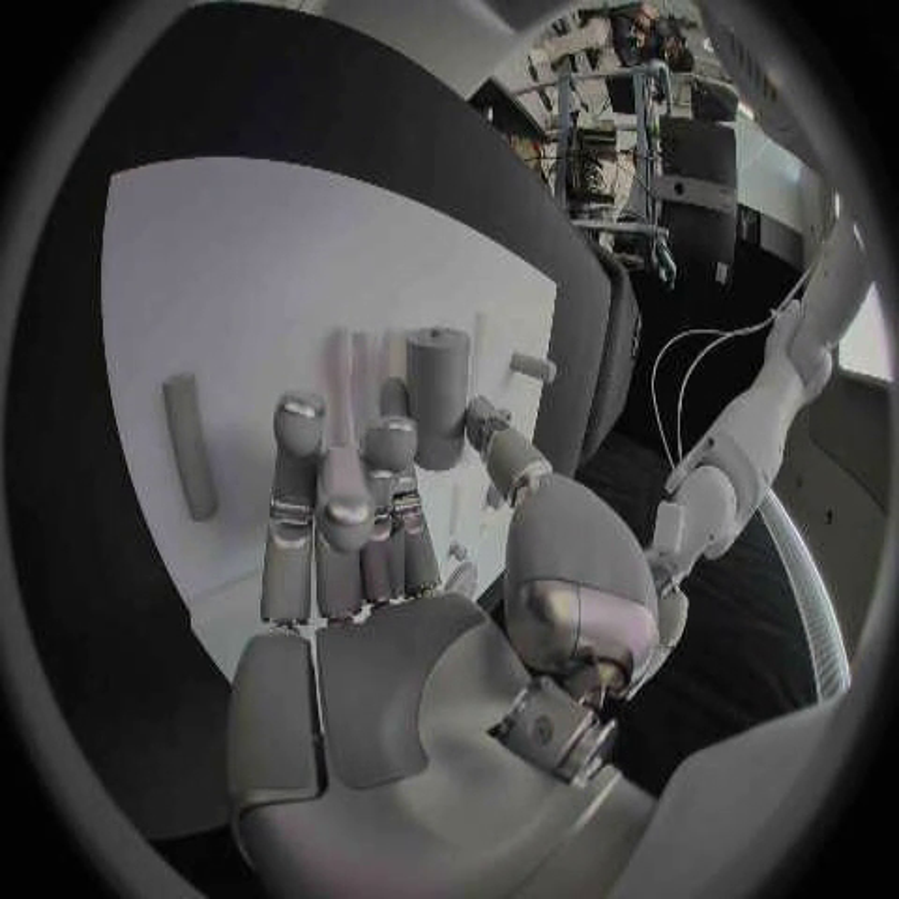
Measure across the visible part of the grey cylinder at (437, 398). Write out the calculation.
True size: about 3.0 cm
Edge pixels: (409, 398), (465, 398)
Size in pixels = 465 - 409 = 56 px
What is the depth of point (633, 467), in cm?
215.8
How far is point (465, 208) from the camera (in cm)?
15.1
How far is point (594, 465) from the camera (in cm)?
201.5
